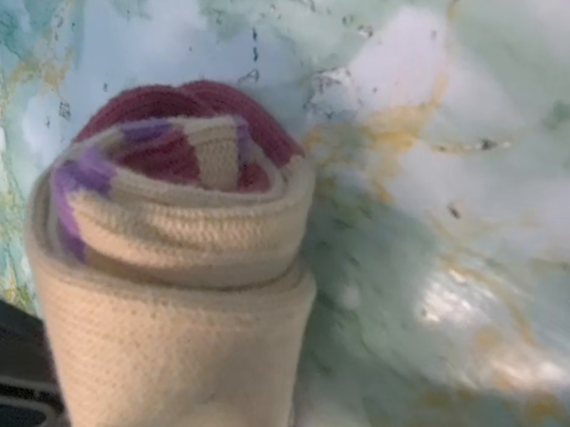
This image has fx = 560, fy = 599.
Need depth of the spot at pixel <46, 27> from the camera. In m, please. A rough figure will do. I'd estimate 0.20 meters.
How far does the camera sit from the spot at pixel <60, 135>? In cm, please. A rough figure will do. Around 20 centimeters.
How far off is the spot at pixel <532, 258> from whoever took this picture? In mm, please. 91 millimeters.
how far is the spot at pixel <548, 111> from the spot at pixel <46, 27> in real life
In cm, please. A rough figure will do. Close to 18 centimeters.
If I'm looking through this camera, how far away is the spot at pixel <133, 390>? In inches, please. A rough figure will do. Close to 3 inches.
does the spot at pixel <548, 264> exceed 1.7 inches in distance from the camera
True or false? true
